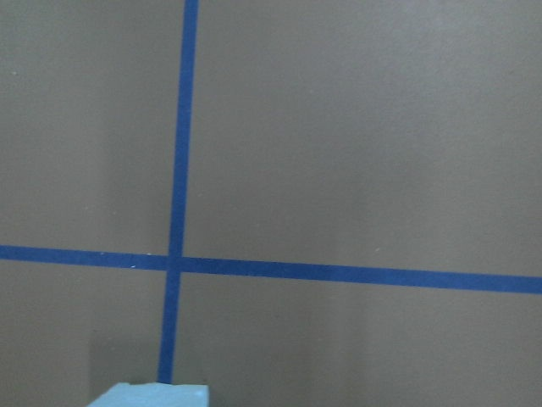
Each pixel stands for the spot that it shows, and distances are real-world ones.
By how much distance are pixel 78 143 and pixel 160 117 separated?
63 millimetres

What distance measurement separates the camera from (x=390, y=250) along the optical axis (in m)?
0.246

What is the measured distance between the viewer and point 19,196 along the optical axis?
279mm

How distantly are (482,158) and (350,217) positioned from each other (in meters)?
0.089

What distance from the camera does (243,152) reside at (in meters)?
0.262

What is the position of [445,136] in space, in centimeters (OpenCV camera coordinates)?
(11.0, -4.2, 24.7)

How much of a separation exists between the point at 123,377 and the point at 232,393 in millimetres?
75

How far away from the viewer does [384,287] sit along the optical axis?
0.245 metres

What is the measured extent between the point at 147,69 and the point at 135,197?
0.090 m

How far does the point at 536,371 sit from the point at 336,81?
21.6 cm

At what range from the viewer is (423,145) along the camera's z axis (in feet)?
0.814

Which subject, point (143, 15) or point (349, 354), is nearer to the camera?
point (349, 354)

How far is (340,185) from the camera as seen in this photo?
253 millimetres

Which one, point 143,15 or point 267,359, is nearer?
point 267,359

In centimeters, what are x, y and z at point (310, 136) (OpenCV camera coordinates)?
(2.6, -4.3, 25.7)

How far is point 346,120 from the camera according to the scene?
25.5 centimetres

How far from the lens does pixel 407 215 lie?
246 mm

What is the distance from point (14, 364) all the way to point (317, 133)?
0.263 meters

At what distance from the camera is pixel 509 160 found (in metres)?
0.241

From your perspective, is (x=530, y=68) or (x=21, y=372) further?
(x=21, y=372)

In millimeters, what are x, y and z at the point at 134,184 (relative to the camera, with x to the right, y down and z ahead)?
(-94, -12, 269)
